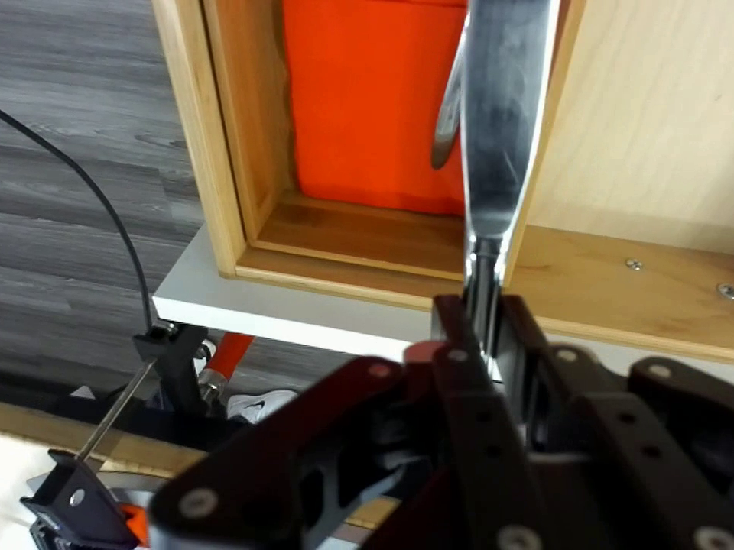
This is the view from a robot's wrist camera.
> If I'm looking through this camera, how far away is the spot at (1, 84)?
approximately 1301 millimeters
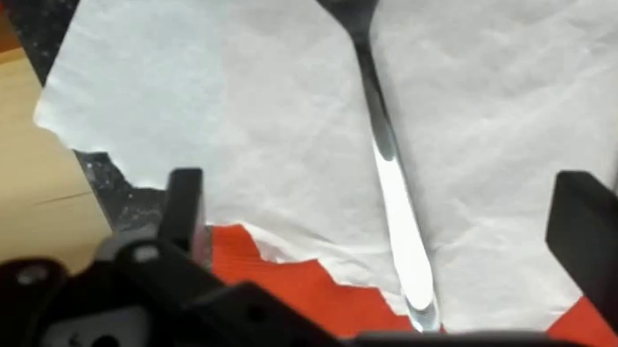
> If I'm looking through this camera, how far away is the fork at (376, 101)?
approximately 196 millimeters
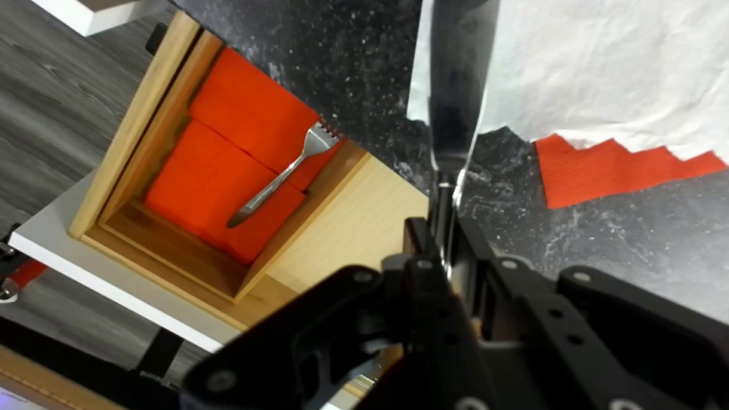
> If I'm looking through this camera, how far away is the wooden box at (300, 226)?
approximately 396 millimeters
